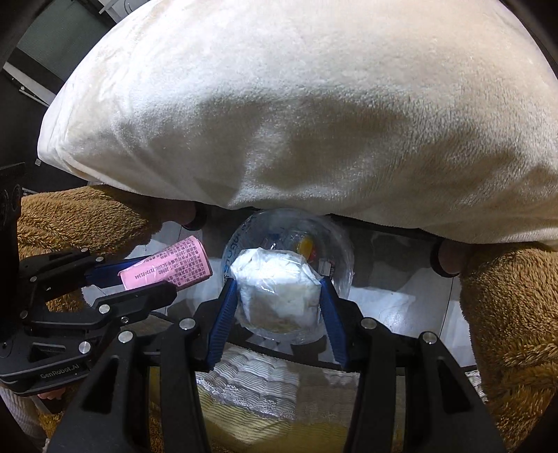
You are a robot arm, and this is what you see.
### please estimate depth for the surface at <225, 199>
About 20.3 centimeters from the camera.

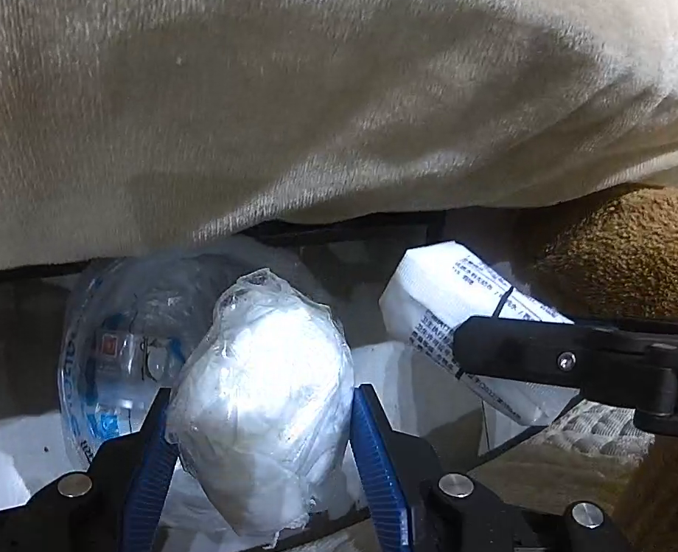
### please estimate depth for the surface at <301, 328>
About 10.7 centimeters from the camera.

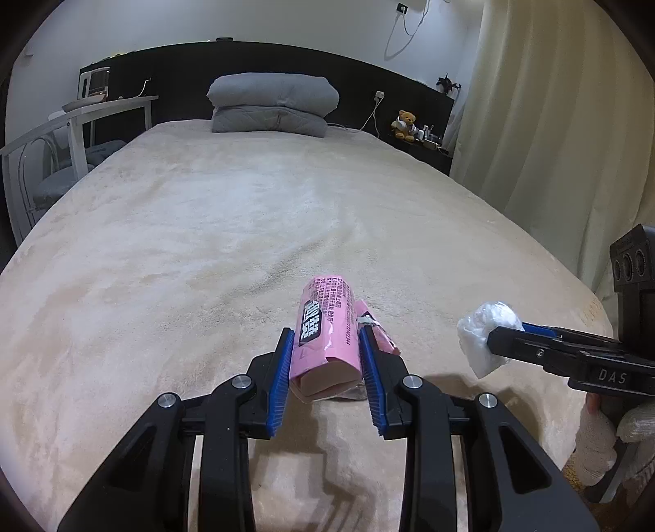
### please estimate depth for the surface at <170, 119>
About 118.0 centimeters from the camera.

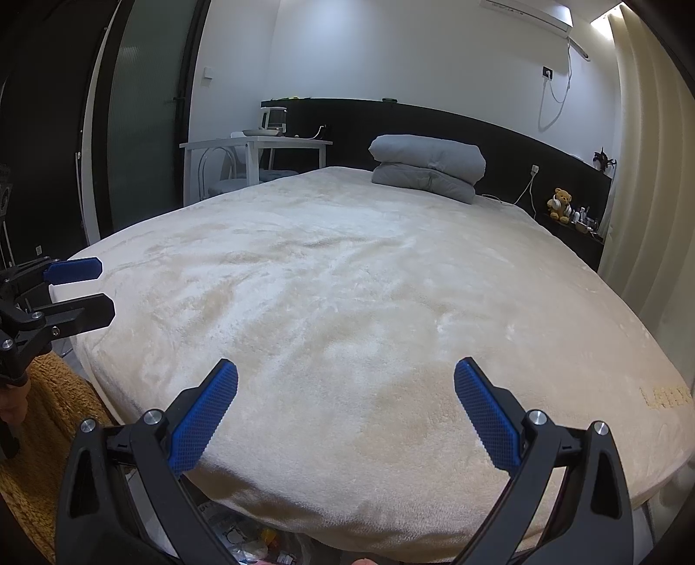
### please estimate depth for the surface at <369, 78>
About 157.1 centimeters from the camera.

